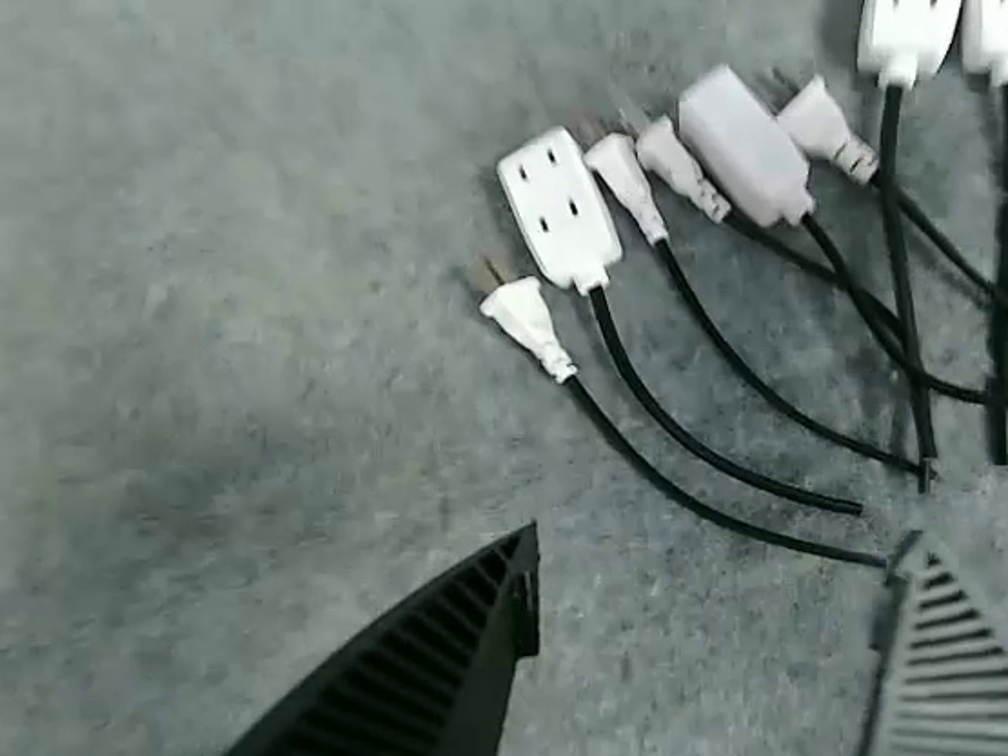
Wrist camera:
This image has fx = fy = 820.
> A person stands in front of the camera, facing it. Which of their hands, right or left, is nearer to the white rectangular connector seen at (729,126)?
left
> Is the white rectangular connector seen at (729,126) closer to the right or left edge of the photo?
right
